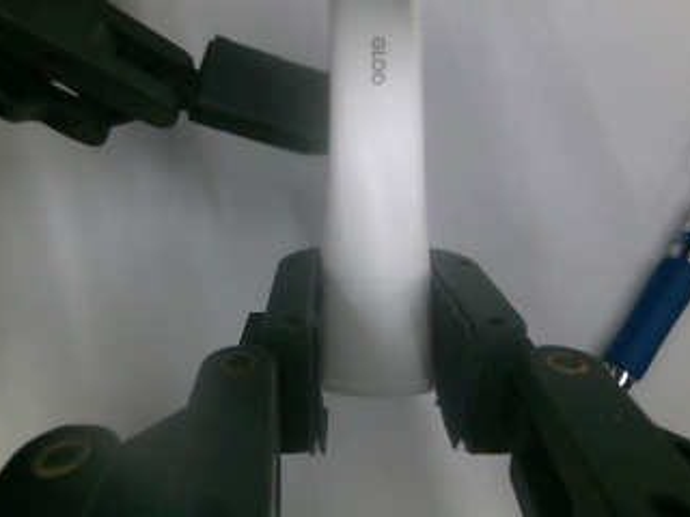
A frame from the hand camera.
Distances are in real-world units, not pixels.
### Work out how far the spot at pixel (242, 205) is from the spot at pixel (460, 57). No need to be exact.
around 9 centimetres

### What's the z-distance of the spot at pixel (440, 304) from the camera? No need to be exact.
around 8 centimetres

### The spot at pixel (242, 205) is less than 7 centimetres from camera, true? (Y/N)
N

